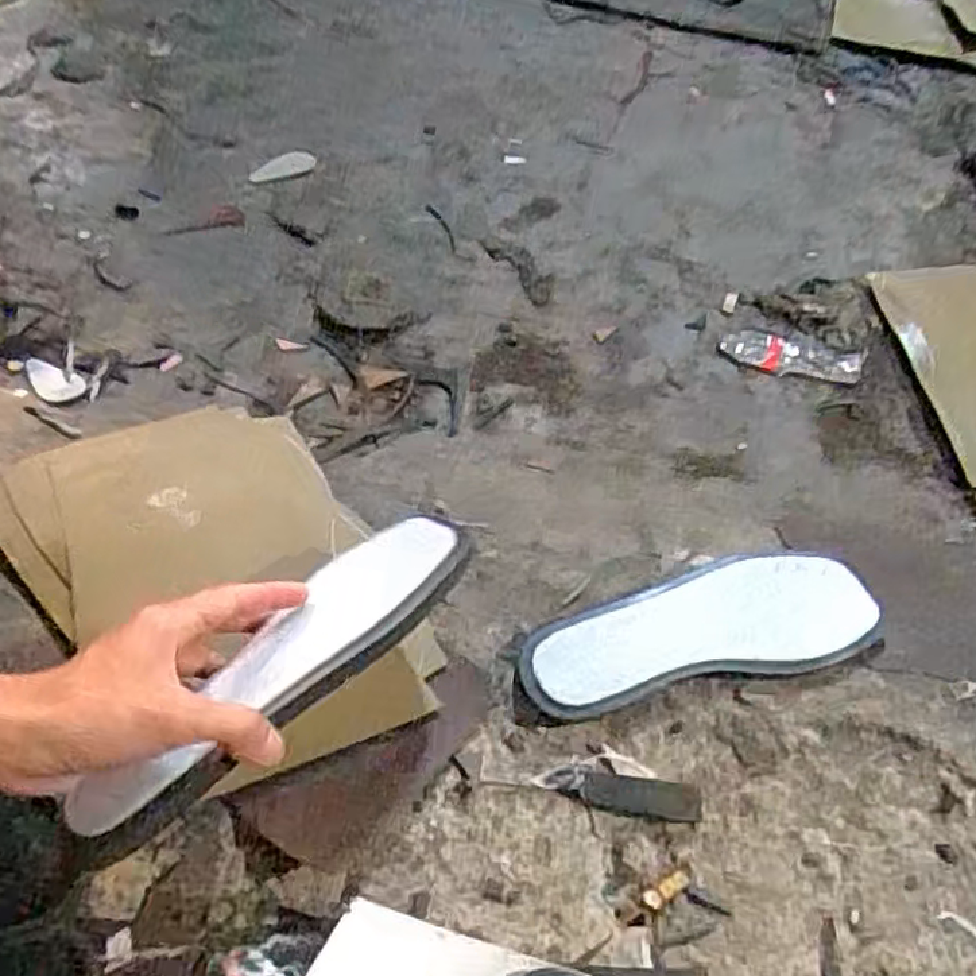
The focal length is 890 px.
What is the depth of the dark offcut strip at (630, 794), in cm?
54.9
